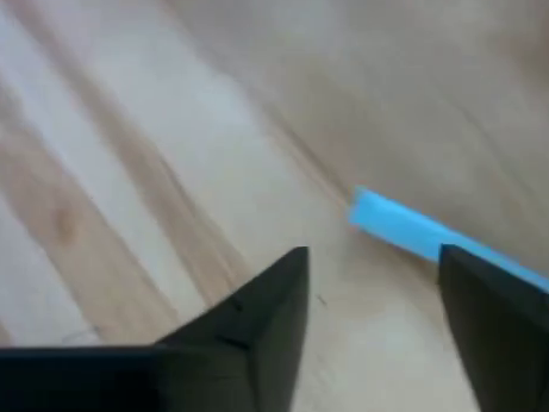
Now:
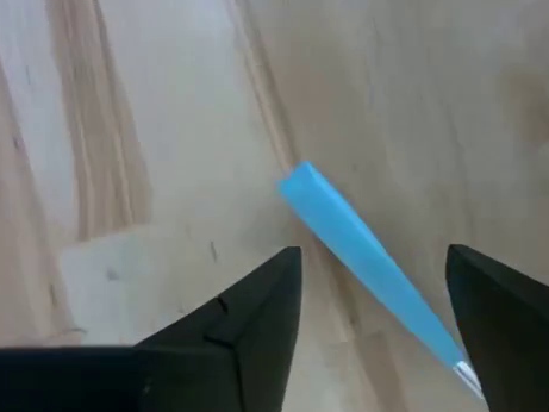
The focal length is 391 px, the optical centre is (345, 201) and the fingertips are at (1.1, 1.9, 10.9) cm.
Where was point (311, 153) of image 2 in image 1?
[358, 184]
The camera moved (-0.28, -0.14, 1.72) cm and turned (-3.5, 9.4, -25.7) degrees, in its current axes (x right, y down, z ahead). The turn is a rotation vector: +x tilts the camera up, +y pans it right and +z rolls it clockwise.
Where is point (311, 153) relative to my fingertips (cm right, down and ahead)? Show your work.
In image 1: (358, 184)
Lens distortion: small
Without the rotation = (358, 184) rotated by (3.5, -9.4, 25.7) degrees = (307, 154)
Disparity in x = 307 - 311 = -4 px, too small to triangulate
Depth by eye ≈ 14.6 cm
Right of the camera = (x - centre x) · depth / focal length = (311 - 345) · 14.6 / 391 = -1.3 cm
Down from the camera = (y - centre y) · depth / focal length = (153 - 201) · 14.6 / 391 = -1.8 cm
From the fingertips = (right, down, depth) - fingertips = (-1.3, -1.8, 14.6) - (1.1, 1.9, 10.9) = (-2.4, -3.7, 3.7) cm
Between the fingers? no
